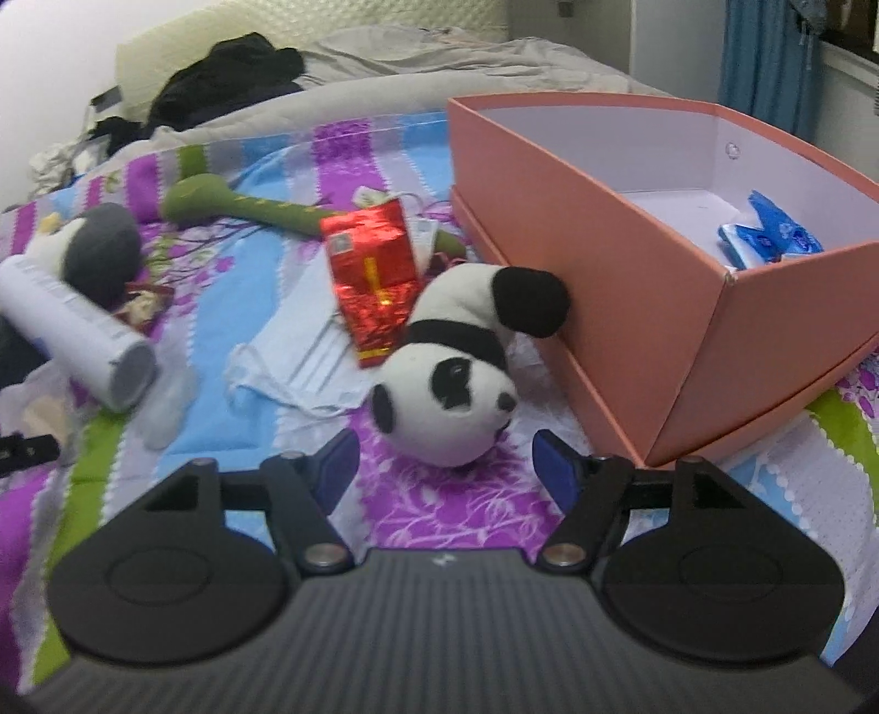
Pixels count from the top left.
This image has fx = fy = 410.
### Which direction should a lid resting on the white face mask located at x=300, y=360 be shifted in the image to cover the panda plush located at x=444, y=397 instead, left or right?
right

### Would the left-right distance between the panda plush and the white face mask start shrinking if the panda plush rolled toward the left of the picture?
yes

